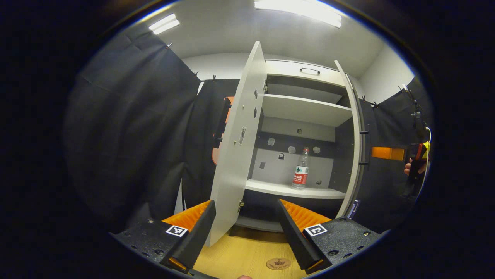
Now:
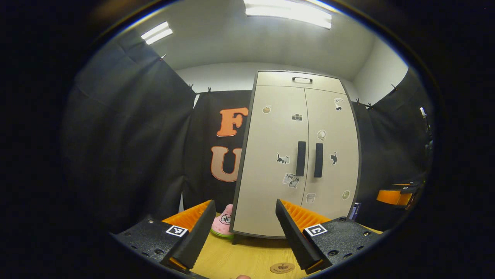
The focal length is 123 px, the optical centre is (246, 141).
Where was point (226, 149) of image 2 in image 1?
hidden
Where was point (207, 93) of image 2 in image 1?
[211, 81]
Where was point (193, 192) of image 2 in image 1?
[193, 179]
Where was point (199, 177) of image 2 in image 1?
[199, 166]
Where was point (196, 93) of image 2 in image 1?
[201, 81]
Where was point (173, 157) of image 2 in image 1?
[173, 144]
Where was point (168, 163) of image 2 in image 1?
[168, 150]
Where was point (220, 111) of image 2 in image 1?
[224, 99]
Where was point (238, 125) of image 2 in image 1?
hidden
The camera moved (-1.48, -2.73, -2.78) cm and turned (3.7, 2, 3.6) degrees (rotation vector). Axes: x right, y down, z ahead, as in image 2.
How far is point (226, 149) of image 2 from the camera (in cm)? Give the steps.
Same point in image 1: hidden, so can't triangulate
Depth ~ 106.5 cm
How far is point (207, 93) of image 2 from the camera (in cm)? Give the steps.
Same point in image 1: (211, 81)
Lens distortion: too large to triangulate
Depth ~ 119.2 cm
